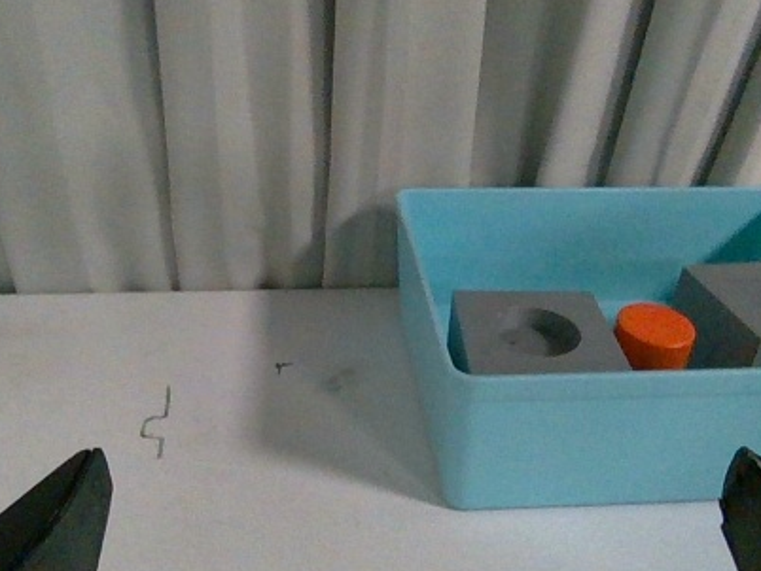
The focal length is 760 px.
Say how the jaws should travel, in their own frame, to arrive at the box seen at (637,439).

right 0.153 m; down 0.196 m; forward 0.232 m

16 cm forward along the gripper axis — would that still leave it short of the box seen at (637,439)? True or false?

true

